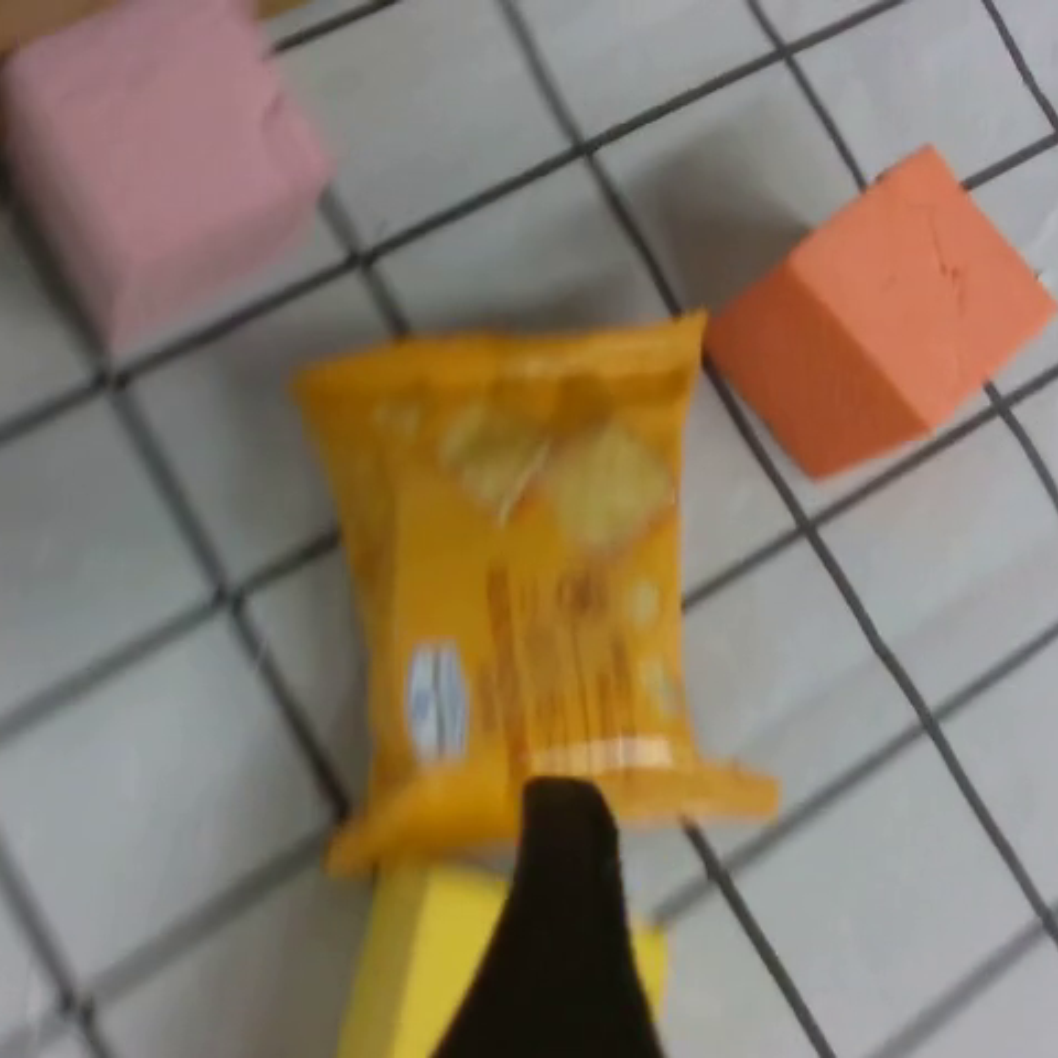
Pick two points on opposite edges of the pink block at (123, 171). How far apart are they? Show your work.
Physical size ≈ 4.8 cm
Edges: (37, 218), (284, 86)
Apparent size = √((284 - 37)² + (218 - 86)²) = 280 px
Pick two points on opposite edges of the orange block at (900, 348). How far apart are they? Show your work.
Physical size ≈ 3.9 cm
Edges: (808, 236), (953, 413)
Apparent size = √((953 - 808)² + (413 - 236)²) = 229 px
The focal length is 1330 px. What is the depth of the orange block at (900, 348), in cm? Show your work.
Depth = focal length × physical size / apparent size = 1330 × 3.9 / 229 = 22.7 cm
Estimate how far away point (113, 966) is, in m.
0.211
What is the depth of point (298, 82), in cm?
25.4
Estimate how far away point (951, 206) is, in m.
0.239
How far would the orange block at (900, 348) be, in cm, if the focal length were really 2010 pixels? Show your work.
Depth = focal length × physical size / apparent size = 2010 × 3.9 / 229 = 34.2 cm
